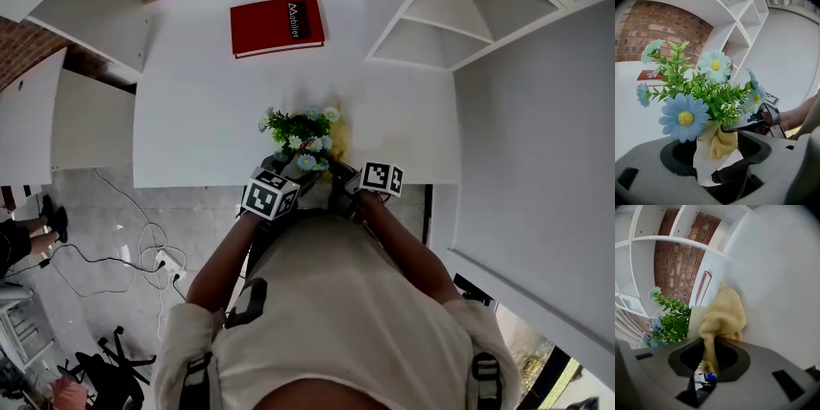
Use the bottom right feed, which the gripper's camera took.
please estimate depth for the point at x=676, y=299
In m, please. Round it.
roughly 0.71m
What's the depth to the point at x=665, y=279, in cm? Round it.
roughly 48cm
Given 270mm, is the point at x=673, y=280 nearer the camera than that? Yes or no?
no
